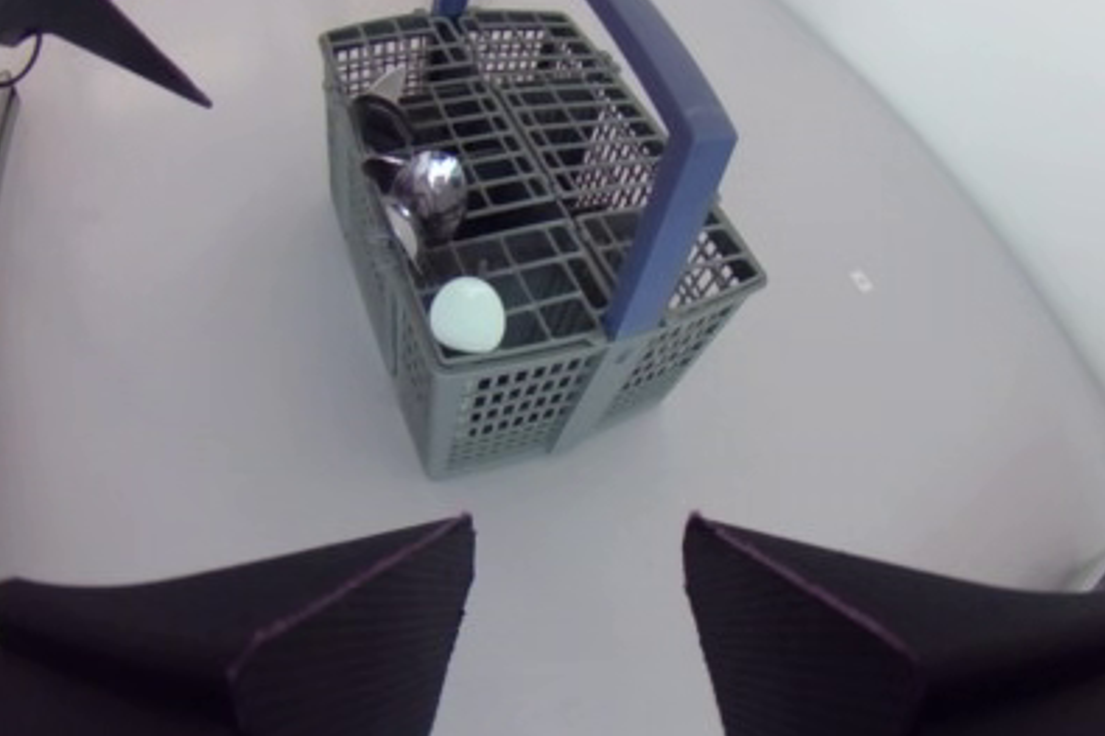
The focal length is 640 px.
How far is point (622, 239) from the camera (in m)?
0.257
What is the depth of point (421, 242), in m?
0.221
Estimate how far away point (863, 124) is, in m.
0.609
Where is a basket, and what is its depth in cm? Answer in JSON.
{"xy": [530, 228], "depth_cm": 24.5}
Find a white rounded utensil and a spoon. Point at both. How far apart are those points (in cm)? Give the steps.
White rounded utensil: pixel (465, 314), depth ~ 19.3 cm
Spoon: pixel (418, 180), depth ~ 21.1 cm
Difference across the image ~ 5.4 cm
Depth difference = 21.1 - 19.3 = 1.8 cm
Straight-line distance = sqrt(difference across the image**2 + depth difference**2) = sqrt(5.4**2 + 1.8**2) = 5.7 cm
